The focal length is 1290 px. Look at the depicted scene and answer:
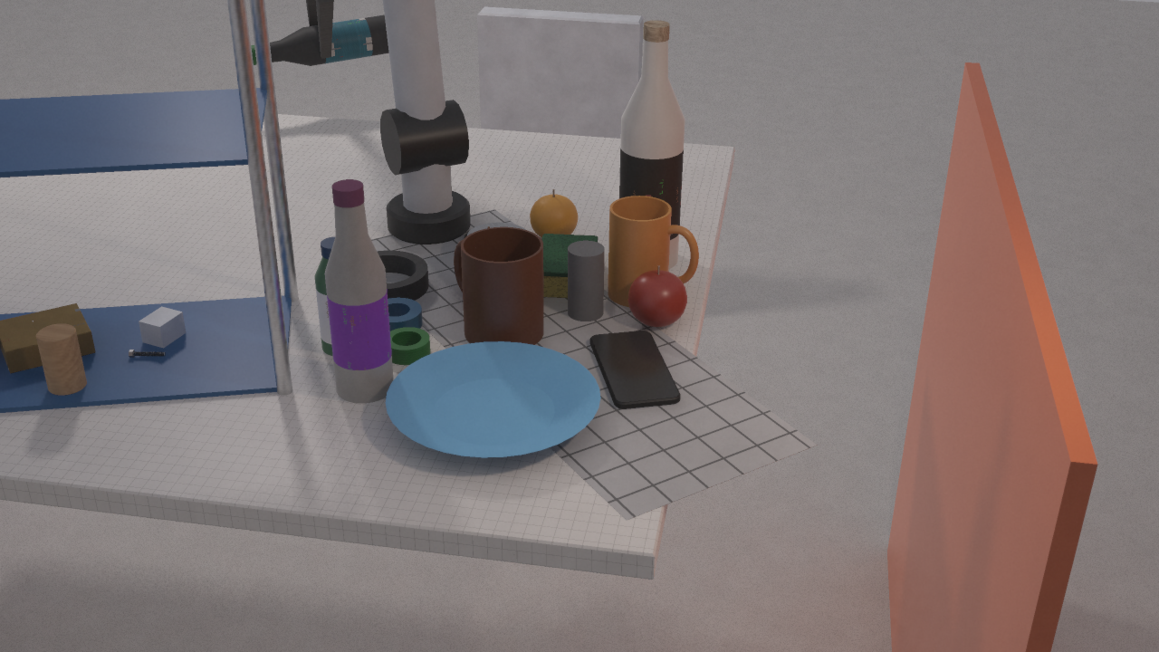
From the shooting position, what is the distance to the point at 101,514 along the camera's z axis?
2370 mm

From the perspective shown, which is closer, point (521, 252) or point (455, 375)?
point (455, 375)

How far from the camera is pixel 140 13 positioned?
17.067 feet

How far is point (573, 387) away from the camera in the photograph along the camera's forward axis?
1.34 m

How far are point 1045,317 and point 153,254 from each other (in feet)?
3.50

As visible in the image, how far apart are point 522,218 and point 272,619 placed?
861mm

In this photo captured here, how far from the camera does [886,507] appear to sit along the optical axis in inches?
94.72

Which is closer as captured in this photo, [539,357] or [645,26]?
[539,357]

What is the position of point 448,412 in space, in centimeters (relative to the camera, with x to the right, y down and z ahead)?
(-13.3, 8.8, 131.1)

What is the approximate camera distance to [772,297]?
10.255 ft

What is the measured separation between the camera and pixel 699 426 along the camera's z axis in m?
1.30

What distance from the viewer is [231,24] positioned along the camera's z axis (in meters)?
1.15

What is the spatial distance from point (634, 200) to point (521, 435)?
1.229ft

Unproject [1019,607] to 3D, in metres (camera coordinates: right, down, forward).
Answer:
(0.387, 0.248, 1.135)

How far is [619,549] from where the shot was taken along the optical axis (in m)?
1.13

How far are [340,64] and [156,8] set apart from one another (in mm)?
1115

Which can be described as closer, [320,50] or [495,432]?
[495,432]
